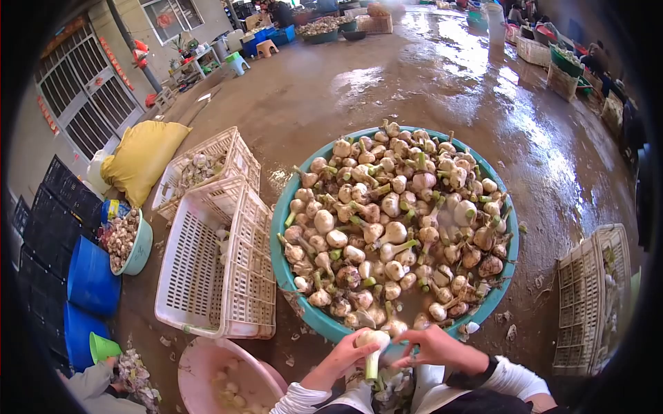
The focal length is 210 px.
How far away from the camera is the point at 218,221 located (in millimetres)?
878

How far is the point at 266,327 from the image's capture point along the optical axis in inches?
23.53

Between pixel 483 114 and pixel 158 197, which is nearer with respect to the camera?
pixel 158 197

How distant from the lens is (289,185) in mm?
691

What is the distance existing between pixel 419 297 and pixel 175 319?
0.818m

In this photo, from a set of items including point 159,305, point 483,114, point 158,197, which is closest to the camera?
point 159,305

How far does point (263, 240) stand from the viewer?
739mm

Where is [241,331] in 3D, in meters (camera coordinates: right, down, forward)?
(-0.254, 0.375, 0.480)

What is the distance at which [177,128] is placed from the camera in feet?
5.488

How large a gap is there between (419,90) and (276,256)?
134.9 cm

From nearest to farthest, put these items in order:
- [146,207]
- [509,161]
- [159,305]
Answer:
1. [159,305]
2. [509,161]
3. [146,207]

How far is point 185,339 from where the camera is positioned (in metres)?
0.682

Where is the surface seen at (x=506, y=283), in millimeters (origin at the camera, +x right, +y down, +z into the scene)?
(440, 209, 359)

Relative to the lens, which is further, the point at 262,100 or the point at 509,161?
the point at 262,100

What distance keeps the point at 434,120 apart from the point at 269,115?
3.821ft

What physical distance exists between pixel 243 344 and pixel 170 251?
0.444 metres

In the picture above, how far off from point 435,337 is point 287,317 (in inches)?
21.50

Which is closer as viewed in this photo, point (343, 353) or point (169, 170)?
point (343, 353)

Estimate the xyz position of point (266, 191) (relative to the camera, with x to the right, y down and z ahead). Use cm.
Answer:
(-32.0, -4.0, 103.6)

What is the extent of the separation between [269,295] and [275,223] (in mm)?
283

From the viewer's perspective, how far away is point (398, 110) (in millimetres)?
1147

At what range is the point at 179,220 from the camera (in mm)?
703

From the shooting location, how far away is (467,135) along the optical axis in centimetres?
91.9
